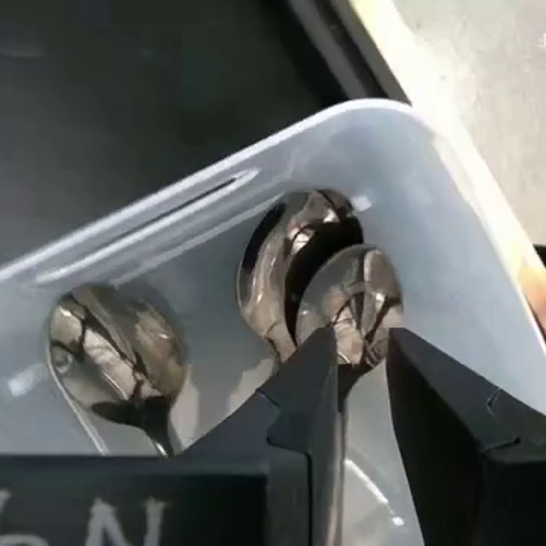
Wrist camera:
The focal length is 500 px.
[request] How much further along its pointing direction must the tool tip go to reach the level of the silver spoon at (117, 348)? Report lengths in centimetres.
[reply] Approximately 3.6 cm.
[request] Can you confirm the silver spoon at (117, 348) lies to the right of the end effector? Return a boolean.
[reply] false
